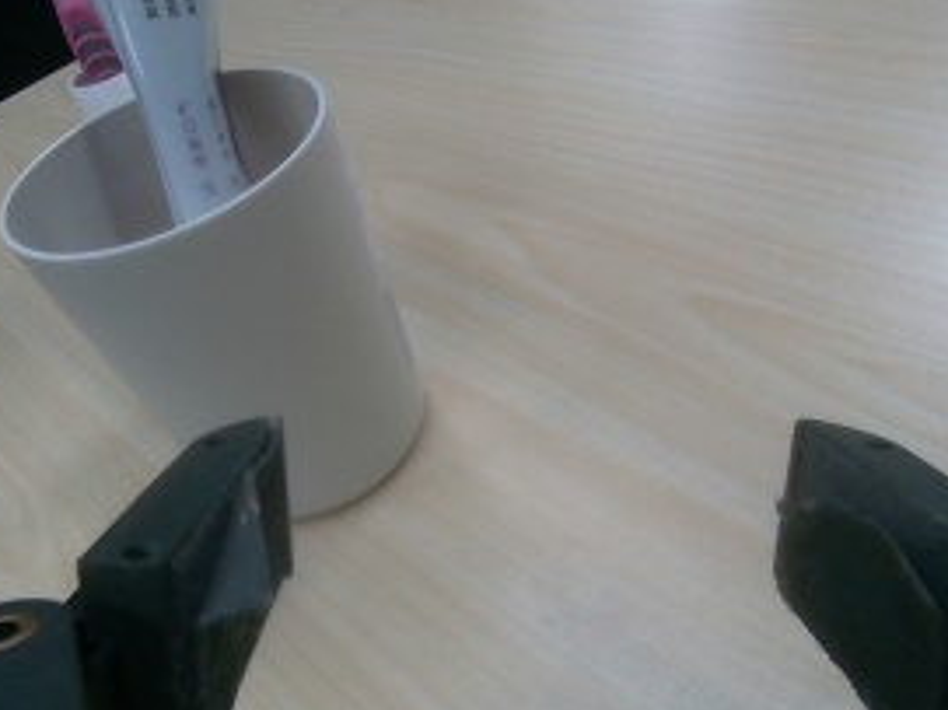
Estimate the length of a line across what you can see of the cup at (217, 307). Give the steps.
Actual size ≈ 6.4 cm
Endpoints: (99, 347), (371, 256)
Apparent size = √((371 - 99)² + (347 - 256)²) = 287 px
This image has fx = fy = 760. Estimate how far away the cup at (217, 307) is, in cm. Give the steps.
Distance = focal length × actual size / apparent size = 760 × 6.4 / 287 = 16.9 cm
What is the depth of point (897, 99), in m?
0.284
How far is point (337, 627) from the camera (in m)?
0.192
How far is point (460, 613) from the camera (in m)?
0.187
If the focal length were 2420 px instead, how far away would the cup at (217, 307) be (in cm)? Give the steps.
Distance = focal length × actual size / apparent size = 2420 × 6.4 / 287 = 54.0 cm
